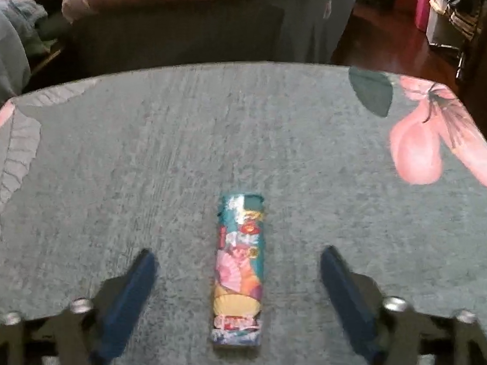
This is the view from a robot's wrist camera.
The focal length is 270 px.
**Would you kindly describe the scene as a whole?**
A narrow item with a bright, multicoloured printed exterior rests on a grey surface decorated with pink flowers and leaves. Two dark gripper fingers enter the view from the lower left and lower right. Beyond the far edge of the surface, the background is mostly dark, with some grey fabric visible at the left.

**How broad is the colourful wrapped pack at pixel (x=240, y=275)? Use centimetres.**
2.3 centimeters

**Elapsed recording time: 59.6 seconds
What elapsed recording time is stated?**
The stated elapsed recording time is 59.6 seconds.

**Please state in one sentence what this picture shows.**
The picture shows a slender, colourfully printed item lying on a grey surface with a floral pattern, with dark gripper fingers at the lower edge.

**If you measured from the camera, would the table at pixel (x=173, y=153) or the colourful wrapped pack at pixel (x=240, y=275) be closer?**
The colourful wrapped pack

